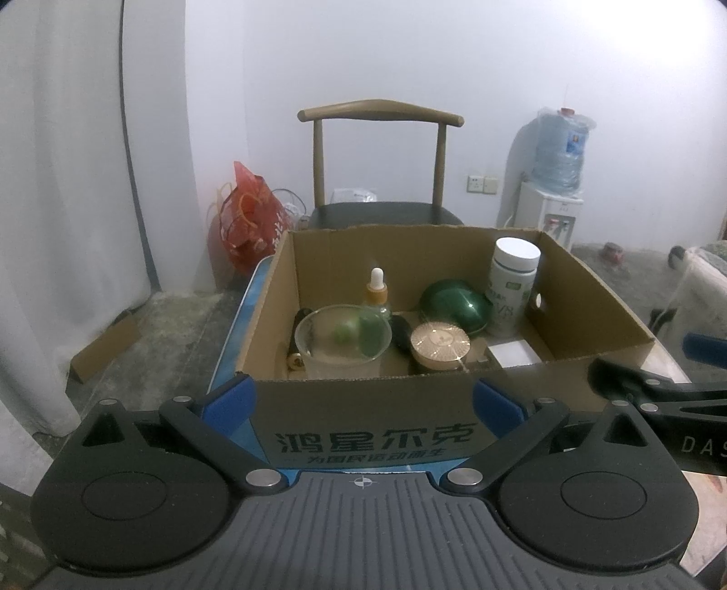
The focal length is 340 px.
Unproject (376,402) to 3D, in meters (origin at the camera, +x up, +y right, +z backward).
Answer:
(-0.059, 0.006, -0.193)

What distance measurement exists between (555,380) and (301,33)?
163.6 cm

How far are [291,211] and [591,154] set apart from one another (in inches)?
64.73

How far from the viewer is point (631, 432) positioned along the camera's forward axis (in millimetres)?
65

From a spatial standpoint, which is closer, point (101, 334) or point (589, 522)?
point (589, 522)

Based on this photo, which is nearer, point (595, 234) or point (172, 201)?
point (172, 201)

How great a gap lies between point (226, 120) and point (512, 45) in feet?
4.422

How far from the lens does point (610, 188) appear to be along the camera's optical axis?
5.069 ft

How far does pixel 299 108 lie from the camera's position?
1.387m

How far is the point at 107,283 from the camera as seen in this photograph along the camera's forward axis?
93.7cm

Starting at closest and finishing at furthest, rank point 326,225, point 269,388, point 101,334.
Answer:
point 269,388
point 326,225
point 101,334

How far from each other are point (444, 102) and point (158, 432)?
5.467 ft

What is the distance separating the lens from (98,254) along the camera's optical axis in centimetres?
88.0

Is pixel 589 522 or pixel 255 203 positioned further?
pixel 255 203

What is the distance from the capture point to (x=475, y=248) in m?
0.375

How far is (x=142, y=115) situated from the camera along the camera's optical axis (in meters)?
0.853

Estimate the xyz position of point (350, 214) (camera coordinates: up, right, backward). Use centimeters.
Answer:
(21.9, -3.9, -84.7)

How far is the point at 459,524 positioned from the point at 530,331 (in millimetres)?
383

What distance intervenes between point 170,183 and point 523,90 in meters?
1.600

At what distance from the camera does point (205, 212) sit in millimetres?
1108

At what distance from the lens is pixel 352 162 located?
1553 mm

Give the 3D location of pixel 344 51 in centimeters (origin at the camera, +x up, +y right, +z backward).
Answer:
(111.6, -9.4, -123.0)

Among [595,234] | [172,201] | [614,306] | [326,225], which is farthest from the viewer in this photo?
[595,234]
